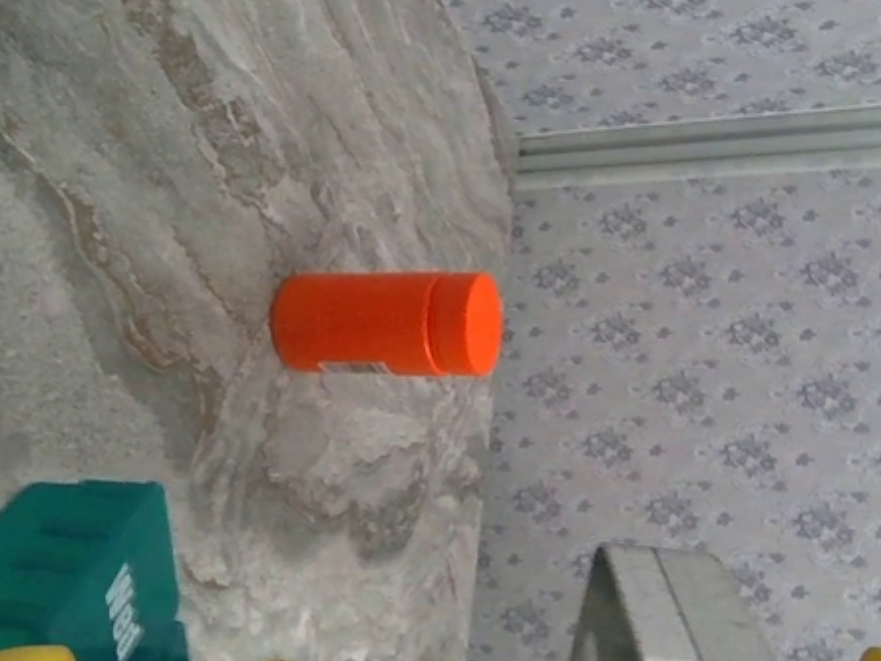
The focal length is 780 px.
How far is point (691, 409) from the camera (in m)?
0.738
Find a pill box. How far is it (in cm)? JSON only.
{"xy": [66, 586], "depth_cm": 10.0}
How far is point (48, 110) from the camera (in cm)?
27.6
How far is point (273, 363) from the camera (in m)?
0.410
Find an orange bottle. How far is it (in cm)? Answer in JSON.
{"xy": [384, 323], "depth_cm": 38.0}
